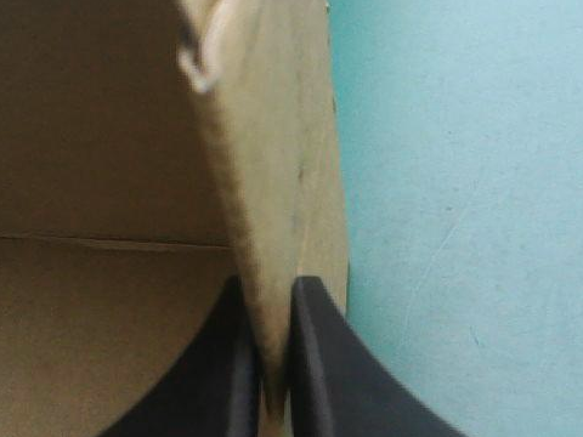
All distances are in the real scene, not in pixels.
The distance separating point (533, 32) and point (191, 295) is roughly 210 mm.
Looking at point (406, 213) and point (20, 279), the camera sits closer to point (20, 279).
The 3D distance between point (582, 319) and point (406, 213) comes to 74 mm.
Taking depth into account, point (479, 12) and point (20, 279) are 249 mm apart.
